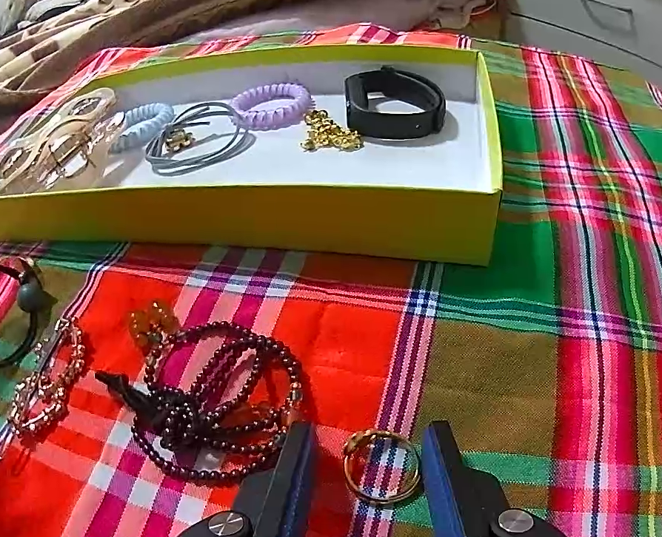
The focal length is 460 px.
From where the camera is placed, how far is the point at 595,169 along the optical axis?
20.1 cm

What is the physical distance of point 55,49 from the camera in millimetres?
710

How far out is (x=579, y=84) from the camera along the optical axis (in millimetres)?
276

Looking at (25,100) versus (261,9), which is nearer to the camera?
(25,100)

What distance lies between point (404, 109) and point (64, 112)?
0.661ft

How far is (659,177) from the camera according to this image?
0.627ft

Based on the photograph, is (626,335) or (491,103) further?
(491,103)

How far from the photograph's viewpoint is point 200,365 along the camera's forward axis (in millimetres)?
146

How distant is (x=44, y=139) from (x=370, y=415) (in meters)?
0.230

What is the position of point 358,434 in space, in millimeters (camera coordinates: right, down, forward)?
(7, 47, 124)

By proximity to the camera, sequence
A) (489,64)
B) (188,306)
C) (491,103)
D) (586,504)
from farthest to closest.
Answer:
(489,64)
(491,103)
(188,306)
(586,504)

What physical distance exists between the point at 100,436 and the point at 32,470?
0.031 metres

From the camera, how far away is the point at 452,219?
14.9 cm

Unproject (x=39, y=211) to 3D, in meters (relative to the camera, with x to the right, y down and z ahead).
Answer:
(-0.141, -0.032, 0.188)

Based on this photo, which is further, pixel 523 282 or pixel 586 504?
pixel 523 282

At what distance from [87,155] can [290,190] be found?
14.9 centimetres

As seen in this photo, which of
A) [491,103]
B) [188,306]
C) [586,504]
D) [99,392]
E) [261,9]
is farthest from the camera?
[261,9]

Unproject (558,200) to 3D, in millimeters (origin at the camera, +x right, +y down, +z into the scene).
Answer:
(101, -33, 185)

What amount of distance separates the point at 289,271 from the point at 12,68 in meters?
0.933

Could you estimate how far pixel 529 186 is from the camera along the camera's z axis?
0.640 ft

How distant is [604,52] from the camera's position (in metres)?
0.645

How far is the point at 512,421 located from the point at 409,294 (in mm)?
57

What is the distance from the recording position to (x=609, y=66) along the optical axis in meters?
0.309
